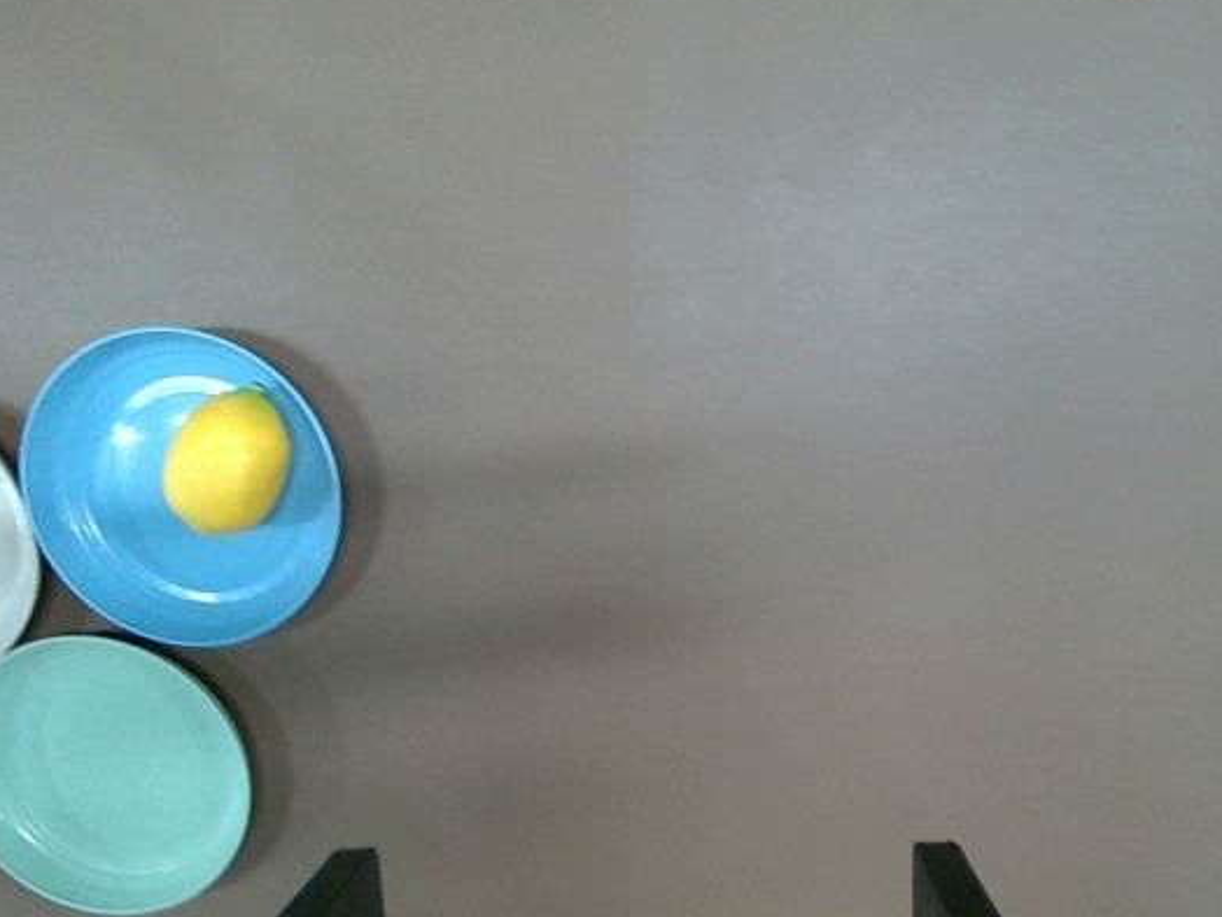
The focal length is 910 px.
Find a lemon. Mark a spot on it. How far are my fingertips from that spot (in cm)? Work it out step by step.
Where the fingertips would meet: pixel (650, 857), depth ≈ 16.4 cm
Lemon: pixel (227, 456), depth ≈ 51.6 cm
Ahead = object depth − fingertip depth = 51.6 − 16.4 = 35.2 cm
Right of the fingertips ≈ -26.7 cm
Down from the fingertips ≈ -10.1 cm
Total distance = √(ahead² + right² + down²) = √(35.2² + (-26.7)² + (-10.1)²) = 45.3 cm
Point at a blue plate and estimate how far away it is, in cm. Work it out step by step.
Pixel: (110, 561)
Edges: (121, 333), (244, 640)
Size in pixels = √((244 − 121)² + (640 − 333)²) = 331 px
Real size ≈ 20.2 cm
Depth = focal length × real size / size in pixels = 910 × 20.2 / 331 = 55.5 cm
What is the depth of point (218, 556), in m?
0.579
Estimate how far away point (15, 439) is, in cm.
58.1
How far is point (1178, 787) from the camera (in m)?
0.599
